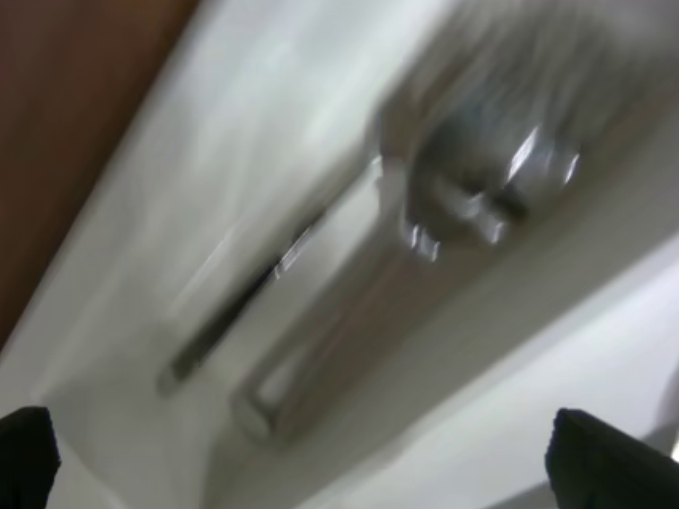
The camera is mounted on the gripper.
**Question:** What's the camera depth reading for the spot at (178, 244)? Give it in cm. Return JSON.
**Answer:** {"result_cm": 18}

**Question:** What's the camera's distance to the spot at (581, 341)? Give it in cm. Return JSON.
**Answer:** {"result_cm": 17}

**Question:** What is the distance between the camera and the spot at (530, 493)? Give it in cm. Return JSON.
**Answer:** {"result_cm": 19}

